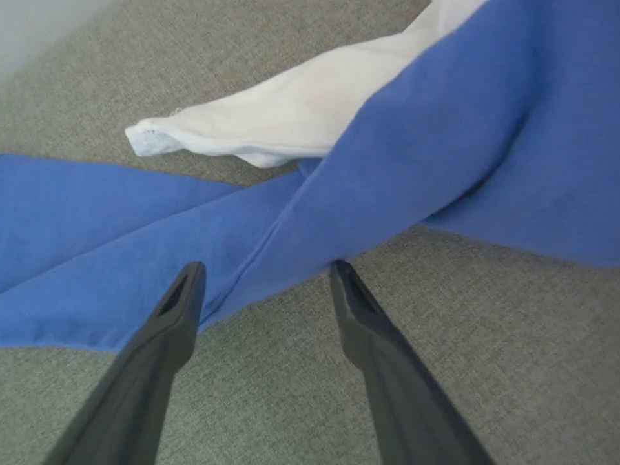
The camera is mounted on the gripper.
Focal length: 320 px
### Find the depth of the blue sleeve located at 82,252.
14.8 centimeters

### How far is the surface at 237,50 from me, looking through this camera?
17.8 centimeters

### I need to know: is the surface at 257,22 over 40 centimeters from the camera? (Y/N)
N

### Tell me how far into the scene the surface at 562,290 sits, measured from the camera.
13.9 centimeters

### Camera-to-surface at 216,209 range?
14.5 centimeters

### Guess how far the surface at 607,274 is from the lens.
14.1 centimeters

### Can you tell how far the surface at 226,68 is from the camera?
17.5 centimeters

